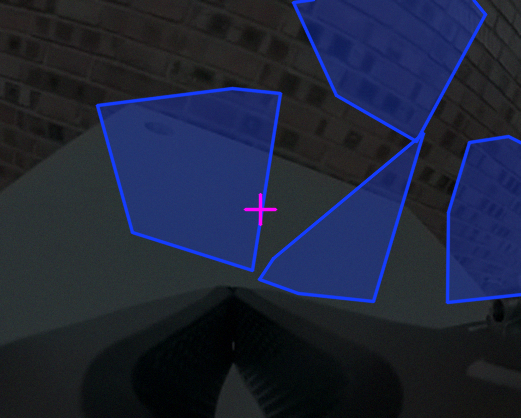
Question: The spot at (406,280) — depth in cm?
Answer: 39.6cm

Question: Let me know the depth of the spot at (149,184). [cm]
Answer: 31.1cm

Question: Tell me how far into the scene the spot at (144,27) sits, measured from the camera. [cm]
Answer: 42.6cm

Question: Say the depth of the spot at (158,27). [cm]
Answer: 43.1cm

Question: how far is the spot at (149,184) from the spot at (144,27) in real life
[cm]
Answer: 37.8cm

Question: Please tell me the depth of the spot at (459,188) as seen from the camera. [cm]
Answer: 77.8cm

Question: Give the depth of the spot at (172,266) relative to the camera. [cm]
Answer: 23.0cm

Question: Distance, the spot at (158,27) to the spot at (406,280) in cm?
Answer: 65.6cm

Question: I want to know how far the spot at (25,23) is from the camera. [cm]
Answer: 36.1cm

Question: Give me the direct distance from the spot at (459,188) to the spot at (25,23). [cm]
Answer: 131.2cm

